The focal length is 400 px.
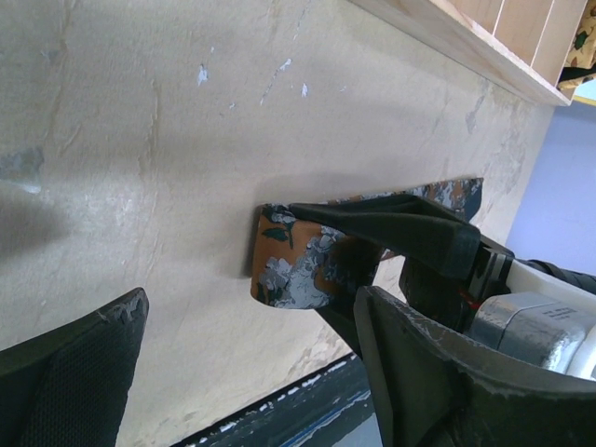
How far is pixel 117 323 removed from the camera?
0.383ft

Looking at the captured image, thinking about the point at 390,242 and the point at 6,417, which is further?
the point at 390,242

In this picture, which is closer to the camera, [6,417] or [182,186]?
[6,417]

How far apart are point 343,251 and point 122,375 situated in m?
0.14

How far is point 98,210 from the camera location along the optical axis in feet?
0.54

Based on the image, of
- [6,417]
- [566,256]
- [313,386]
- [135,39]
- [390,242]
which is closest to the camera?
[6,417]

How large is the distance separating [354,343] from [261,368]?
104 millimetres

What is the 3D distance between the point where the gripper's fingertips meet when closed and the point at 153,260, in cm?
7.4

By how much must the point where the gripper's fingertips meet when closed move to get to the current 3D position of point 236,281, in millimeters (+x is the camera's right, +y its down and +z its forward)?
(-24, 9, 97)

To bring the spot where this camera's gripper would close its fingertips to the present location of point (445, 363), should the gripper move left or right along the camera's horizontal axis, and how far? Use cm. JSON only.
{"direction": "right", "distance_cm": 4.5}

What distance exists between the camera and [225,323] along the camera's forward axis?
9.84 inches

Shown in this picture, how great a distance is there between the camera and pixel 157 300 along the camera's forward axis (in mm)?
204

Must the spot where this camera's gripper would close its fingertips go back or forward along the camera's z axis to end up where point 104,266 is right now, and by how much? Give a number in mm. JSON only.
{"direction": "forward", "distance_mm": 29}

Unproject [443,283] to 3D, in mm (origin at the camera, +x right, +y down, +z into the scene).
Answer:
(73, 30, 203)

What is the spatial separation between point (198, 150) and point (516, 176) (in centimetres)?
60.0

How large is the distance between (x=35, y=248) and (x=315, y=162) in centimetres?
16.6

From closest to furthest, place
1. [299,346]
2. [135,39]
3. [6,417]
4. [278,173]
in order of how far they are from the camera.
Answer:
[6,417] < [135,39] < [278,173] < [299,346]

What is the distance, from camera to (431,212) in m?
0.22

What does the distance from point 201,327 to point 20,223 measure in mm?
119

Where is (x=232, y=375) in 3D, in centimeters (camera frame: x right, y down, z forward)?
(-4.6, 10.5, 27.4)

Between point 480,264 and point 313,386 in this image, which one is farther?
point 313,386

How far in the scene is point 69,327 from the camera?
100 millimetres

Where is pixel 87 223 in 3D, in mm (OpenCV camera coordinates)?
(-89, 0, 163)

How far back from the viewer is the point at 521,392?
5.8cm

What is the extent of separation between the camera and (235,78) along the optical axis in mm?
195

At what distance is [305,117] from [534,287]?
149 mm

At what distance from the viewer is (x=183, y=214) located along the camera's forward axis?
0.652 ft
